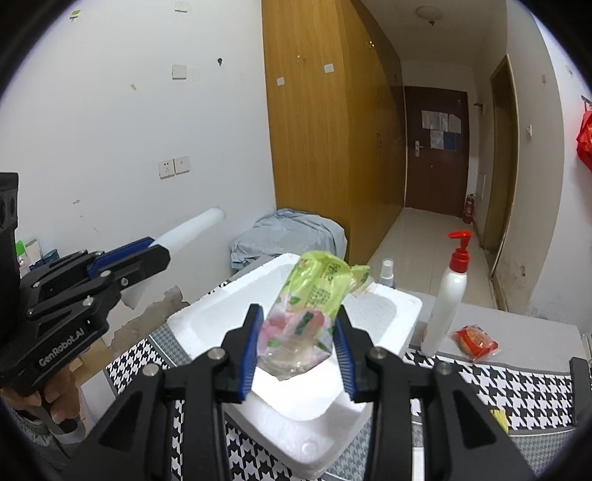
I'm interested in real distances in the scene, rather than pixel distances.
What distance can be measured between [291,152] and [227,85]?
2.070 ft

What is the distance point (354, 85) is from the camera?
1.113 m

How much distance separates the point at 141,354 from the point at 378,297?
414mm

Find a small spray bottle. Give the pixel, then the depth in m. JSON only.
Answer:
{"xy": [387, 272], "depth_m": 0.321}

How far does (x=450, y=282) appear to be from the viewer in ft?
0.795

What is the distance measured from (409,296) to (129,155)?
1.118m

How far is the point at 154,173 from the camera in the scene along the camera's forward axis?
87.2 cm

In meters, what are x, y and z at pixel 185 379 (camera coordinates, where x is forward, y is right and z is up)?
(0.066, -0.040, -0.046)

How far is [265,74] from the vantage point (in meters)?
1.226

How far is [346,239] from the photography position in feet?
4.705

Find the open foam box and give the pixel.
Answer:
(296,407)

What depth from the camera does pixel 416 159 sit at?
3.010m

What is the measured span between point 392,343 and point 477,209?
11.223ft

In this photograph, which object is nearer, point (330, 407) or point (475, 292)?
point (330, 407)

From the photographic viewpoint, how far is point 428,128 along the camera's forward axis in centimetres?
266.8

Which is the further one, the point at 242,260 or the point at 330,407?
the point at 242,260

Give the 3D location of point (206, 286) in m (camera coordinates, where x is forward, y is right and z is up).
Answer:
(1.293, -0.549, -0.211)

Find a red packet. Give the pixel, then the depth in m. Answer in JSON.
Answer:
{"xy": [476, 342], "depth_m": 0.261}

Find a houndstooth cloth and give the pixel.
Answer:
(525, 392)

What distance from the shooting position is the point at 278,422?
10.3cm

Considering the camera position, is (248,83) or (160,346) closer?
(160,346)
